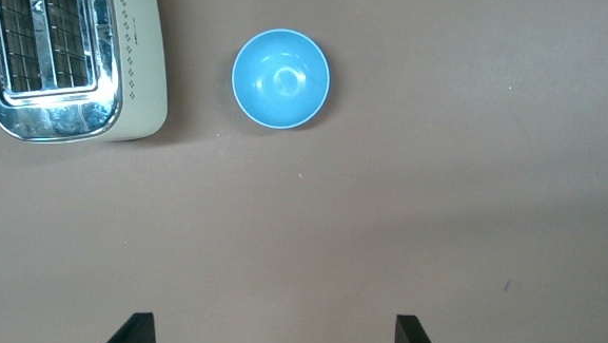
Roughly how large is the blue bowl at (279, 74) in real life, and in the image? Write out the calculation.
Real size ~ 13.6 cm
Opposite edges: (280, 30), (280, 128)
Size in pixels = 128 - 30 = 98 px
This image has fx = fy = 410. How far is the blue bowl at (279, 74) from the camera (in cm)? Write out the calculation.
Distance = focal length * real size / size in pixels = 410 * 13.6 / 98 = 56.9 cm
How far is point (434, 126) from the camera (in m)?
0.62
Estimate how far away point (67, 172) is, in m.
0.64
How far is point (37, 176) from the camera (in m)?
0.64
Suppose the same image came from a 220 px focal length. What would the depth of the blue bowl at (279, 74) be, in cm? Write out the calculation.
Distance = focal length * real size / size in pixels = 220 * 13.6 / 98 = 30.5 cm
